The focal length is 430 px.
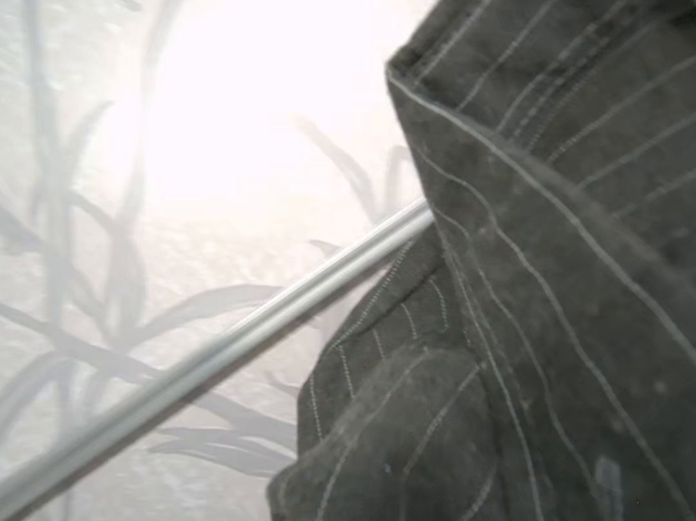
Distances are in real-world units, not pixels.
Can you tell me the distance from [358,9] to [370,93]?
0.308 ft

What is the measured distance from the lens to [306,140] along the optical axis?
0.527 meters

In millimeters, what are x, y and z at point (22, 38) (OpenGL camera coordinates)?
(-343, 221, -473)

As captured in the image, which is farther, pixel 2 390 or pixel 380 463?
pixel 2 390

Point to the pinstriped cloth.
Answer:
[658,333]

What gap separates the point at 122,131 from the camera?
1.629 feet

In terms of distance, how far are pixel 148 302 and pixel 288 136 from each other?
0.799 ft

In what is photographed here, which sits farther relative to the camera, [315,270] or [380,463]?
[315,270]

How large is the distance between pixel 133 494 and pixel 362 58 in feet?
1.839

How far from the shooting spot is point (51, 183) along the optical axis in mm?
492

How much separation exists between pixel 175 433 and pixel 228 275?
0.186 metres

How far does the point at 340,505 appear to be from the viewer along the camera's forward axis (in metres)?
0.083

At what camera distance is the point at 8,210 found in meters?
0.488

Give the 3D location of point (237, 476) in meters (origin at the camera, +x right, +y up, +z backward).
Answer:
(-0.135, -0.249, -0.550)

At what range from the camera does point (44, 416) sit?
511 millimetres

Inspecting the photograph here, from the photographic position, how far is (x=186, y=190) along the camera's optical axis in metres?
0.513

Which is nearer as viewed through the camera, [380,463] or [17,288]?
[380,463]

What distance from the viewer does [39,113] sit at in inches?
19.02
